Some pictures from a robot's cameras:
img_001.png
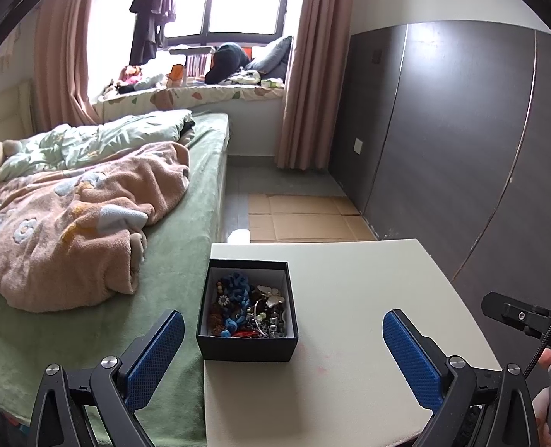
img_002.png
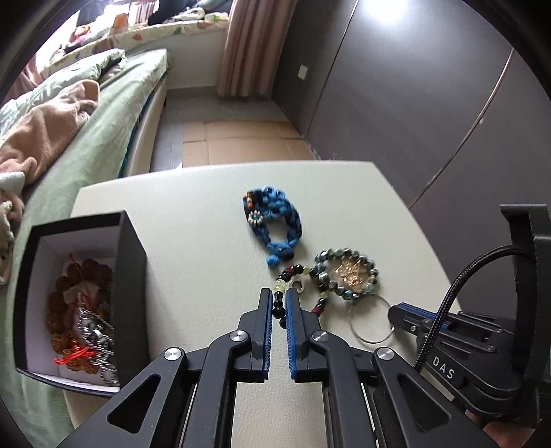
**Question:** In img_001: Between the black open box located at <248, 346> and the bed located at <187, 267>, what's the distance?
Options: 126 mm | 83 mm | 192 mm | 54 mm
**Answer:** 192 mm

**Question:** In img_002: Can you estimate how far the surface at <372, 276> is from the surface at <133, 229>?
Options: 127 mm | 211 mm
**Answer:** 211 mm

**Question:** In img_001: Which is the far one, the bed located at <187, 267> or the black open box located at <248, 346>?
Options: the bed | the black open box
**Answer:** the bed

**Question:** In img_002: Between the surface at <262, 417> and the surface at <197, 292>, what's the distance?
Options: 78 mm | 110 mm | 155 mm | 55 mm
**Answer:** 110 mm

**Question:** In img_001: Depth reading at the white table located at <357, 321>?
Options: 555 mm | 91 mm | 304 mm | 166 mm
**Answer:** 304 mm

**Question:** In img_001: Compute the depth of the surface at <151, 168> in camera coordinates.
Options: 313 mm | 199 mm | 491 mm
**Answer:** 491 mm

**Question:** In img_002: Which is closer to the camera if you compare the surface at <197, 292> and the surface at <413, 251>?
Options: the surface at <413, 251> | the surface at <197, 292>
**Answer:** the surface at <197, 292>

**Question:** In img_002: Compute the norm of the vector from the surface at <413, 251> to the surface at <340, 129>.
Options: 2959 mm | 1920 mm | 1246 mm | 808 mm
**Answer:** 808 mm

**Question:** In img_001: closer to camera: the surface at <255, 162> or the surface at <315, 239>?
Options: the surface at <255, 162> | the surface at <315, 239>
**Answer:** the surface at <315, 239>

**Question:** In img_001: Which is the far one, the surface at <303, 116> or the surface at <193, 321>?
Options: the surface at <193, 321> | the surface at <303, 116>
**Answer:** the surface at <303, 116>

